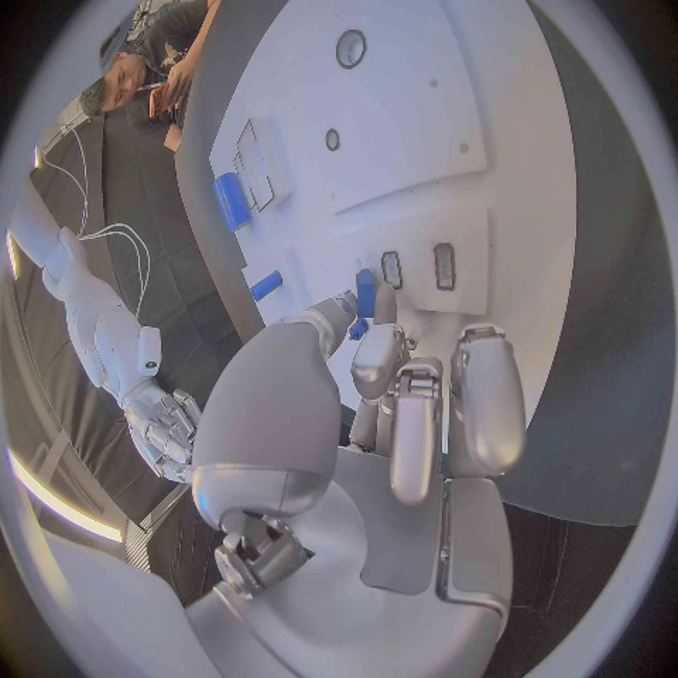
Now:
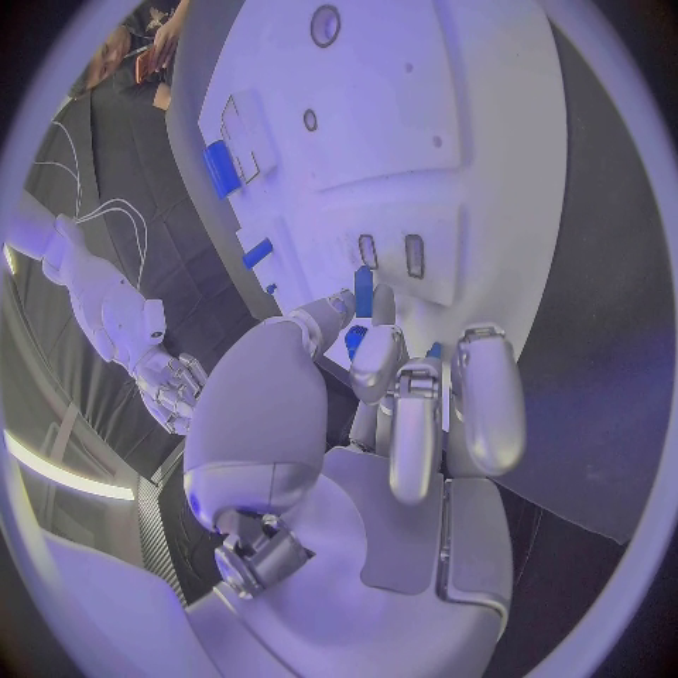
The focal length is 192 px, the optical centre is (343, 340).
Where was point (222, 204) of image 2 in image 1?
[229, 240]
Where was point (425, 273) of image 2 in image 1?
[457, 283]
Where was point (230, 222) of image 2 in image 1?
[236, 260]
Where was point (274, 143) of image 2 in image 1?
[290, 169]
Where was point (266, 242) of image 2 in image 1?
[275, 274]
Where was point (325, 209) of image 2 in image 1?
[344, 232]
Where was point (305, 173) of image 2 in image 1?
[324, 194]
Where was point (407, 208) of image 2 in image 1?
[435, 217]
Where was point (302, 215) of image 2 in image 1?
[317, 242]
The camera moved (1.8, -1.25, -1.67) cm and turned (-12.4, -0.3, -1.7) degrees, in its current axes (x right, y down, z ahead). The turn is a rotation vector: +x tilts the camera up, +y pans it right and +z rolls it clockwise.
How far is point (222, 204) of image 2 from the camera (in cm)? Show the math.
Match in image 1: (229, 240)
Lens distortion: too large to triangulate
Depth by eye ≈ 29.8 cm
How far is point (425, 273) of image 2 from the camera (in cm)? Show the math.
Match in image 1: (457, 283)
Lens distortion: too large to triangulate
Depth by eye ≈ 11.0 cm
